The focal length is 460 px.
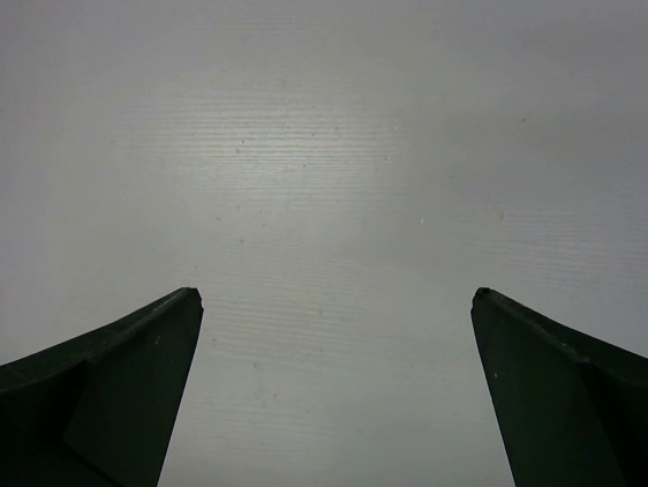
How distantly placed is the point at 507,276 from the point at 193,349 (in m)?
0.222

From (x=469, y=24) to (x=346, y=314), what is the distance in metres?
0.222

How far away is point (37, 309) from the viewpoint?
14.03 inches

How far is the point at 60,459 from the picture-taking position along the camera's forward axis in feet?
0.255

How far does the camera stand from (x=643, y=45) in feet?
0.961

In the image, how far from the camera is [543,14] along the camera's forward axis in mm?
307

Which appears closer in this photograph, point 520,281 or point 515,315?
point 515,315

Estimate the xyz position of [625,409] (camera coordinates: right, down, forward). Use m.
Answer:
(0.046, 0.025, 0.068)

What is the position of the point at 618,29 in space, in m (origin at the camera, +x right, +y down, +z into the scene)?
(0.199, -0.145, 0.297)

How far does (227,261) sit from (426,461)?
0.626 feet

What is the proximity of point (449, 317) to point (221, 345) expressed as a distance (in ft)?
0.524

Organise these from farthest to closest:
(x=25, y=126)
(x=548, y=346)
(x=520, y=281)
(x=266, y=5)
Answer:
1. (x=25, y=126)
2. (x=266, y=5)
3. (x=520, y=281)
4. (x=548, y=346)

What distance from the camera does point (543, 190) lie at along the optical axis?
0.296 metres

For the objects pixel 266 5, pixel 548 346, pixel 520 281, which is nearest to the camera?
pixel 548 346

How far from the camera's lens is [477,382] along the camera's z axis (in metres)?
0.293

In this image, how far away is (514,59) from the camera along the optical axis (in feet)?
1.009

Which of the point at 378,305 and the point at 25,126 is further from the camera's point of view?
the point at 25,126

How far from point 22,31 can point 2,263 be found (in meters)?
0.197

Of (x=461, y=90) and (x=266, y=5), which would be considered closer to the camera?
(x=461, y=90)

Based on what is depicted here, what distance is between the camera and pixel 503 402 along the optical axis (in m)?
0.121

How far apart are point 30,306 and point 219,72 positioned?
23.5 cm

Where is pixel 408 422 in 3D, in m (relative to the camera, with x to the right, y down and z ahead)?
(0.056, 0.118, 0.299)

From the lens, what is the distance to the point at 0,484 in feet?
0.219
